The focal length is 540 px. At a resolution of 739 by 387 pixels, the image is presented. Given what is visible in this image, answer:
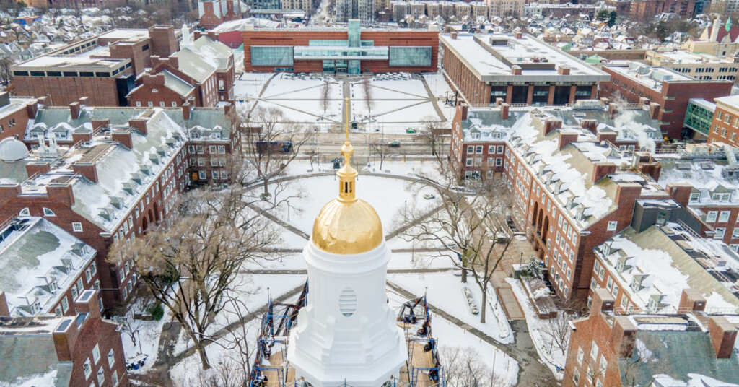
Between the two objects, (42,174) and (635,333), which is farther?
(42,174)

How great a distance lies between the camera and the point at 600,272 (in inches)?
2064

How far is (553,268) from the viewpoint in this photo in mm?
59781

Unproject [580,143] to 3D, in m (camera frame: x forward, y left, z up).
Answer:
(66.38, -25.78, 6.13)

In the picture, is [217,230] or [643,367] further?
[217,230]

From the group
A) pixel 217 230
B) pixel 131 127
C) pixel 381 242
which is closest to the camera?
pixel 381 242

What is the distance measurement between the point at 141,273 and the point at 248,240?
1174 cm

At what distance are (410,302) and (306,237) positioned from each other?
22734 millimetres

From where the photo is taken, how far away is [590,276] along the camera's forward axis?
5419 cm

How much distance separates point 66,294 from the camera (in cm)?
4638

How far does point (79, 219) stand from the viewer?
2021 inches

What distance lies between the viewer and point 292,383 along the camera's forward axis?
30078 mm

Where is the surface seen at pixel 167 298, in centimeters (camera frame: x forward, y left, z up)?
(5728, 2126, -1107)

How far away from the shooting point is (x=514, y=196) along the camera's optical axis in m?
74.1

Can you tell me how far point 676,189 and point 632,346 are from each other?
26460 millimetres

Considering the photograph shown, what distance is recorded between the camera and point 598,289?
3781 cm

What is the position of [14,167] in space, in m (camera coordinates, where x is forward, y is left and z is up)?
(64.62, 42.27, 3.13)

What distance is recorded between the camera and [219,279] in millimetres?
47094

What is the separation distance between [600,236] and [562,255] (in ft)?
18.1

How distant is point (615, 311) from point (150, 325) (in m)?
42.1

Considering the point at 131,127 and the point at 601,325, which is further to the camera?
the point at 131,127

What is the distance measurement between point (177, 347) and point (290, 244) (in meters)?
20.4

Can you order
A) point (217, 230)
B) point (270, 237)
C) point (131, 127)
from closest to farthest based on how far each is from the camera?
point (217, 230), point (270, 237), point (131, 127)
